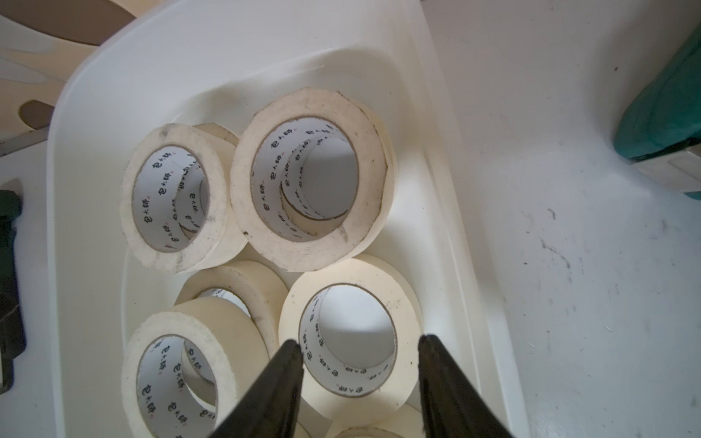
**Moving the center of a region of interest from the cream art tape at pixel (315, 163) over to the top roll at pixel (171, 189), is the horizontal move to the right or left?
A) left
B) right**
A

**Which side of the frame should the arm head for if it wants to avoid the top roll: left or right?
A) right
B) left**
A

